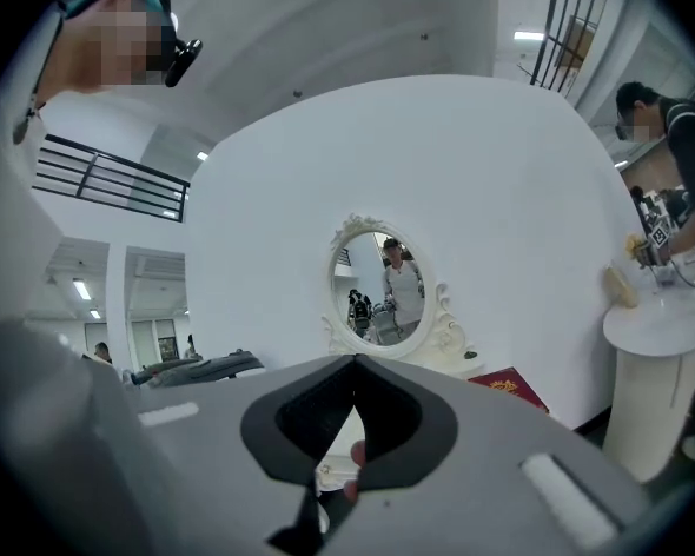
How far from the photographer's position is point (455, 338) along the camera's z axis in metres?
0.655

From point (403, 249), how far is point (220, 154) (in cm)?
240.4

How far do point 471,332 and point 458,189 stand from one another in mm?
640

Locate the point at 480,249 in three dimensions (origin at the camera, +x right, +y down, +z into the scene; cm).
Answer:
(55.6, -11.8, 63.5)

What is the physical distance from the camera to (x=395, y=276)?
0.809 meters

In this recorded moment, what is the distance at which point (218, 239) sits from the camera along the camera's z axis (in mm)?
1408

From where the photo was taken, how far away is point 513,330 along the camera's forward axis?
0.560 metres

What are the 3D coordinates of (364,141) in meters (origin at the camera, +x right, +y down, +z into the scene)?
(0.090, -0.785, 0.872)

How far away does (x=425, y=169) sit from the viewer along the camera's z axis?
735mm

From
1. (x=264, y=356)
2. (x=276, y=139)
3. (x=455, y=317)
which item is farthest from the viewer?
(x=276, y=139)

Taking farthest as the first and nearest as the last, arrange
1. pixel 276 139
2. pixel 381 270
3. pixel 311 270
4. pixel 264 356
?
pixel 276 139 > pixel 264 356 > pixel 311 270 > pixel 381 270

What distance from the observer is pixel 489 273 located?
0.616 m

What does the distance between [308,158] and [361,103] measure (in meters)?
0.544

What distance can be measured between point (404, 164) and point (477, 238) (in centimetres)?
50.8

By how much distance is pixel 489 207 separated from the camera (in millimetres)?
617

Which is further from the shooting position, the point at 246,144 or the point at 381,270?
the point at 246,144

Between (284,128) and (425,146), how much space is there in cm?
116.9

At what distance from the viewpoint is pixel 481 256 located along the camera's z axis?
2.074 feet

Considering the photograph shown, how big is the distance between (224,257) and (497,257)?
1.815 m

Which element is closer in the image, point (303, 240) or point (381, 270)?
point (381, 270)

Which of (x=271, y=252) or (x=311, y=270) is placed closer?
(x=311, y=270)

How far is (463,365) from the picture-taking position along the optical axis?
1.840 feet

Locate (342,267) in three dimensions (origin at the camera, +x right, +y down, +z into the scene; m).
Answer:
(-0.028, -0.052, 0.920)
